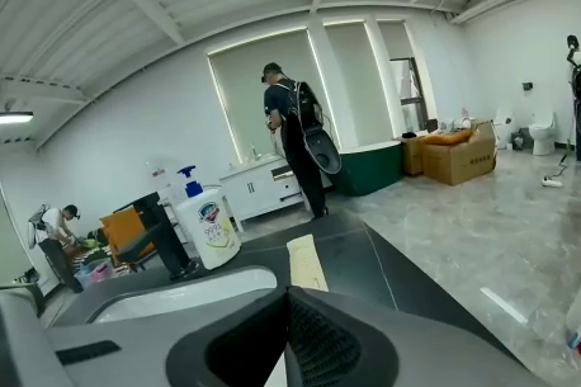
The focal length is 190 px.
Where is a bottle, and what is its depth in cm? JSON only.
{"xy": [209, 230], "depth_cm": 35.3}
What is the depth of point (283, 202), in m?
2.510
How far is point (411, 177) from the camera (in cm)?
245.9
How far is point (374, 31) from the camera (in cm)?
243.8
